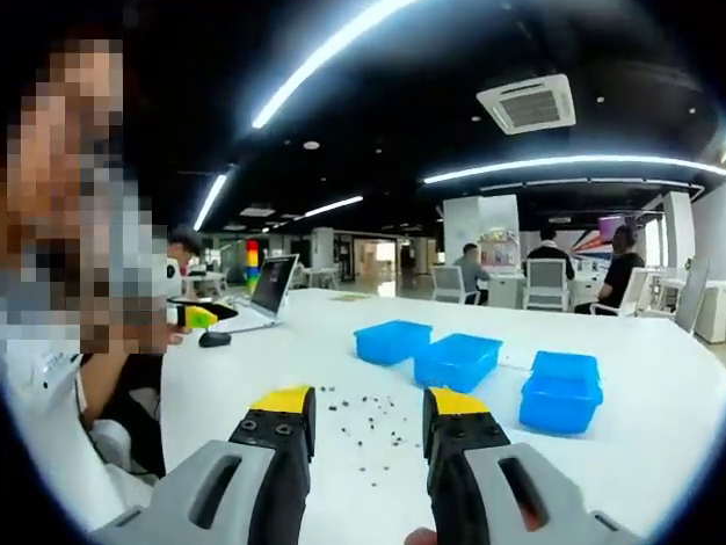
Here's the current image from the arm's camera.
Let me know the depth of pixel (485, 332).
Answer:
The camera is 26.5 inches from pixel (485, 332).
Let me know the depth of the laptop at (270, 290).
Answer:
The camera is 36.1 inches from the laptop at (270, 290).
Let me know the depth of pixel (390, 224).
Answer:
The camera is 191.2 inches from pixel (390, 224).
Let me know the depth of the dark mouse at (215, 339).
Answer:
The camera is 22.1 inches from the dark mouse at (215, 339).
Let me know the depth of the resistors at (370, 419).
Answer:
The camera is 11.8 inches from the resistors at (370, 419).
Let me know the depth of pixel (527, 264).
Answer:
The camera is 82.1 inches from pixel (527, 264).
